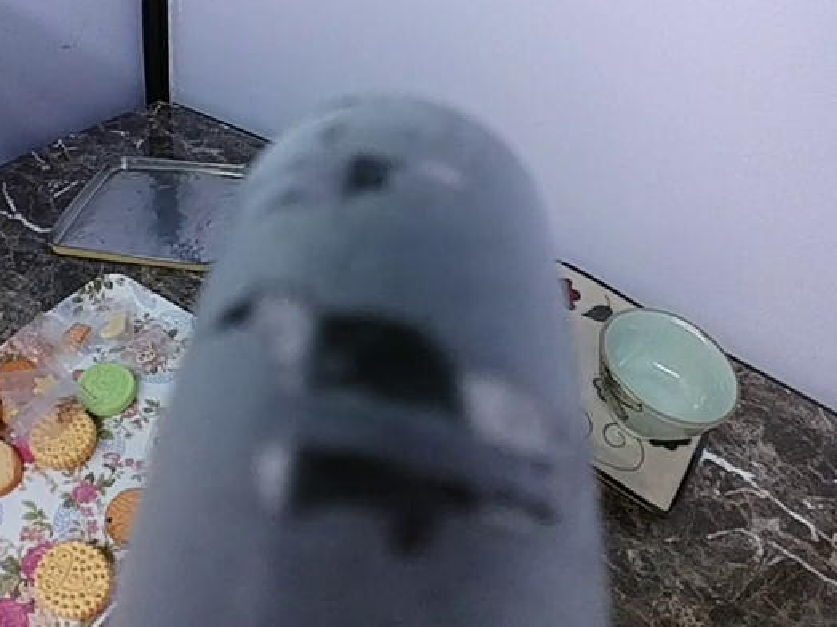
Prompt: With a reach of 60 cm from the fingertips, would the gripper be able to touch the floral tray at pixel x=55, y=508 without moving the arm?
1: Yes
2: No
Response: 1

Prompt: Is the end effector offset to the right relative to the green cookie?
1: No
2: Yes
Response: 2

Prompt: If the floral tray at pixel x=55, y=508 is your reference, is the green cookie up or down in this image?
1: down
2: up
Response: 2

